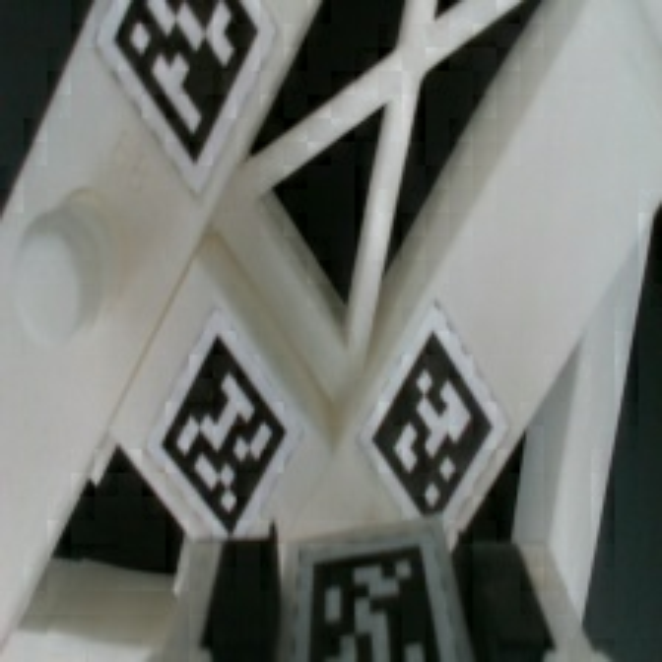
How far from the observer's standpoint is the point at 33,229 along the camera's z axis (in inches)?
2.91

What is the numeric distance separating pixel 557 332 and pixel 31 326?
3.77 inches

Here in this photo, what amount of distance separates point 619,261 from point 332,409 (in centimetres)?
6.0

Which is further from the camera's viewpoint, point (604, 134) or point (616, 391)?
point (616, 391)

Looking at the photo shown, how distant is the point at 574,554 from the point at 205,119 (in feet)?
0.603

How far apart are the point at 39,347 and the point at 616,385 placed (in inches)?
7.54

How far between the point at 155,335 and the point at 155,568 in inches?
6.04

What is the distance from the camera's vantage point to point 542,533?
0.207 m

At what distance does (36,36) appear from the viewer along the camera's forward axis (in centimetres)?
17.2

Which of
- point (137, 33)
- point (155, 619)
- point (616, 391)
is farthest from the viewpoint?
point (155, 619)

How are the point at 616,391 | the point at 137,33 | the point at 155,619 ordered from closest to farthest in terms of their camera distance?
1. the point at 137,33
2. the point at 616,391
3. the point at 155,619

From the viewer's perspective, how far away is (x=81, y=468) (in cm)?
9.4

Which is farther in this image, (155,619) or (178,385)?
(155,619)

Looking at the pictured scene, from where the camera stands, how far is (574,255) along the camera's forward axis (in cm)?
9.3

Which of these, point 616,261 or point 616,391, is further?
point 616,391

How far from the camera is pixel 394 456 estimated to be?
0.097 m

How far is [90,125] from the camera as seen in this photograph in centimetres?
8.3

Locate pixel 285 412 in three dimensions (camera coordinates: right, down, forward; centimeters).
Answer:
(-1.0, 1.0, 9.4)

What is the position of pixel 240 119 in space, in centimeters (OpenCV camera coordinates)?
(-1.7, -2.1, 8.5)

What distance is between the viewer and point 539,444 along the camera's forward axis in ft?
0.680

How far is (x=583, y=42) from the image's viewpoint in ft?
0.286

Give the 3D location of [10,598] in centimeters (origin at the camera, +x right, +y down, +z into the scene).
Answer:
(-6.9, 3.2, 9.8)
